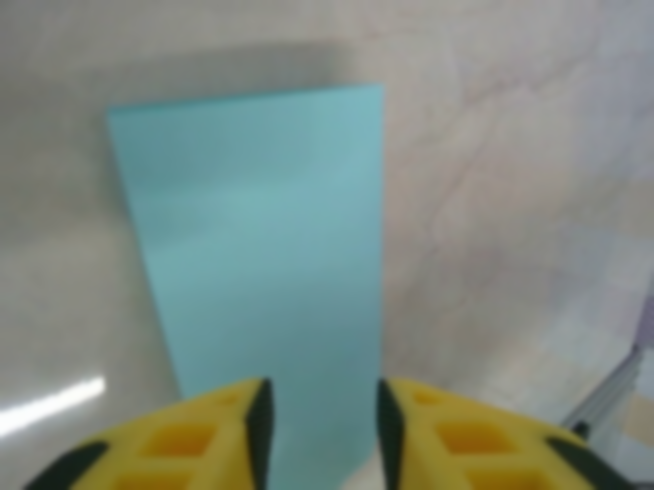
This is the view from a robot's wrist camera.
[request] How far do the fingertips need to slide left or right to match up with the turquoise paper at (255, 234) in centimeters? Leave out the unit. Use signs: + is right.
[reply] -2.3
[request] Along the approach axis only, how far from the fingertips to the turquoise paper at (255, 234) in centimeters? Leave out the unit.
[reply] 5.8
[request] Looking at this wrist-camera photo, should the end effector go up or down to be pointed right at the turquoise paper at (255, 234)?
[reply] up
